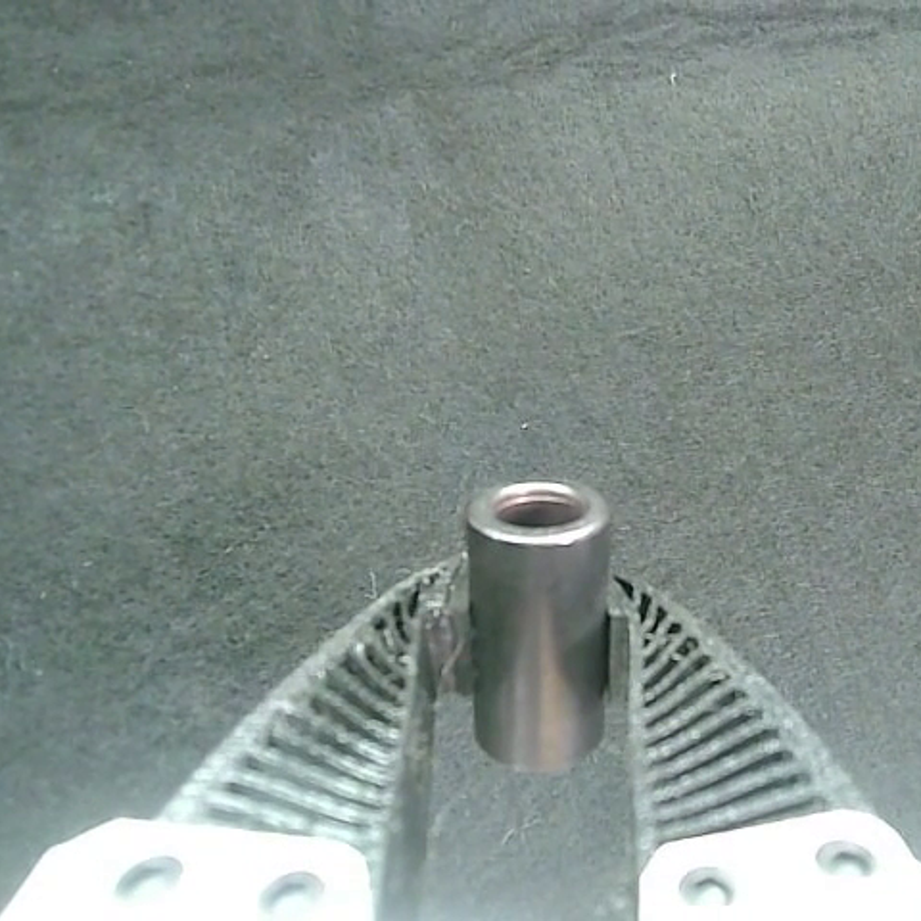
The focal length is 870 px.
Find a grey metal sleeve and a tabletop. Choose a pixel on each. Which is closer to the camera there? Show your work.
Grey metal sleeve: at (540, 622), depth ≈ 11.5 cm
Tabletop: at (872, 288), depth ≈ 24.0 cm
Comparison: 11.5 < 24.0
Answer: grey metal sleeve
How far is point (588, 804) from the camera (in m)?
0.189
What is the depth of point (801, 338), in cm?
23.0
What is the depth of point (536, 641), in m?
0.116
